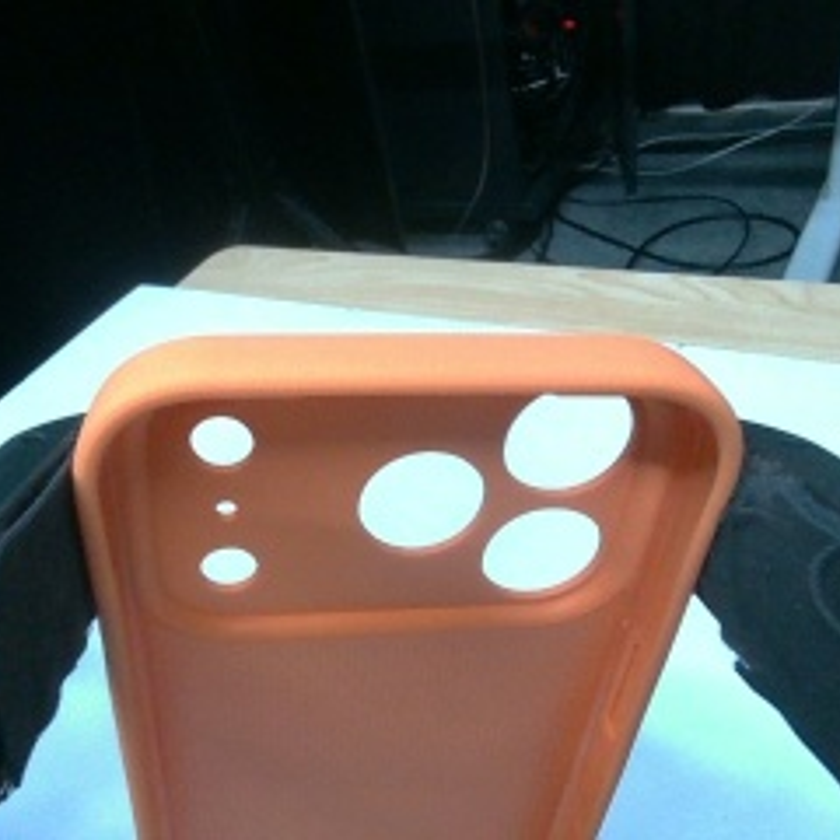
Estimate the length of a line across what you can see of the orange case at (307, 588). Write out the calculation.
Real size ≈ 6.9 cm
Edges: (96, 588), (691, 588)
Size in pixels = 691 − 96 = 595 px
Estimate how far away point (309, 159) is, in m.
1.50
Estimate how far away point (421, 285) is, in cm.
52.1
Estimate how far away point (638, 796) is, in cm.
22.6
